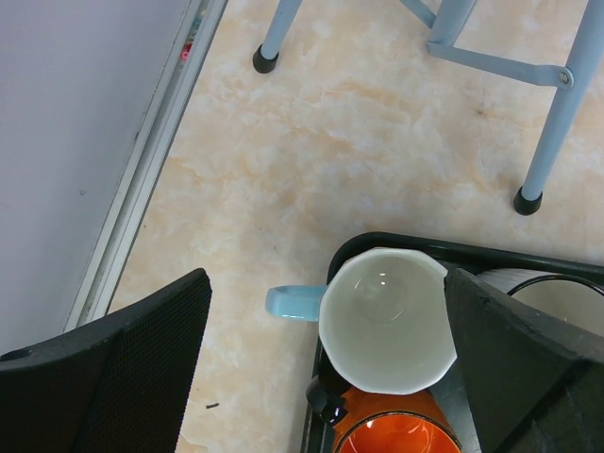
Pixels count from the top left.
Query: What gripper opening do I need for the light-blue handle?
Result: around 2.0 centimeters
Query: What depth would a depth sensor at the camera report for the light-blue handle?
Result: around 24.4 centimeters
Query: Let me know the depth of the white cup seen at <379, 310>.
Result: around 33.3 centimeters
